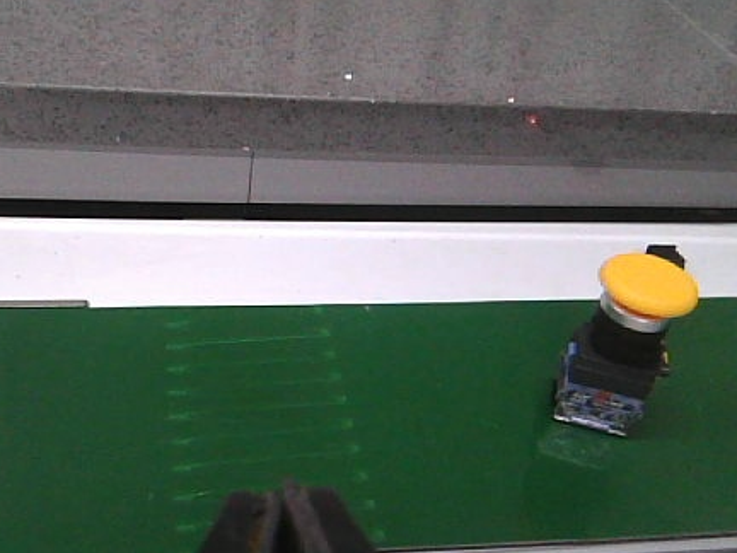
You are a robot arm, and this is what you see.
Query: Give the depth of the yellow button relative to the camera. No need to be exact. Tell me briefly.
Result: I'd estimate 0.34 m.
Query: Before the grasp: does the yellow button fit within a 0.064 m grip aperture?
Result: Yep.
